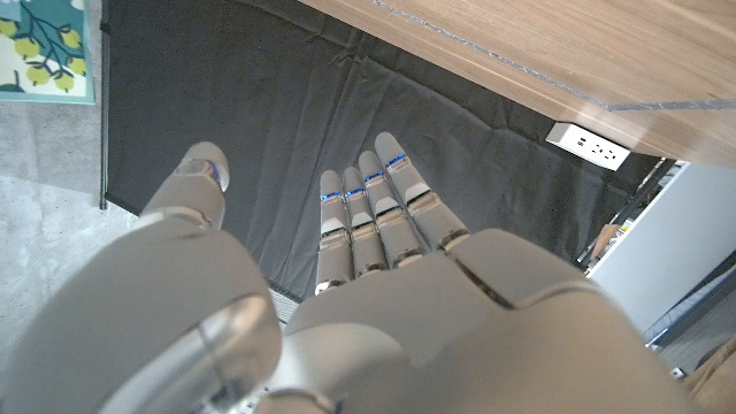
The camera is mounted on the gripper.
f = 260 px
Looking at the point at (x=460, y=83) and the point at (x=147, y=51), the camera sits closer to the point at (x=460, y=83).
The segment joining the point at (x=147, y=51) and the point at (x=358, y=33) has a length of 26 in.
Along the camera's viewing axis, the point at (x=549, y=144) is 26 in out.
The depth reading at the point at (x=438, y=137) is 27 in.
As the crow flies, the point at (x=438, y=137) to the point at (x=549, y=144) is 11 in.
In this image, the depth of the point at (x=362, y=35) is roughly 26 in.
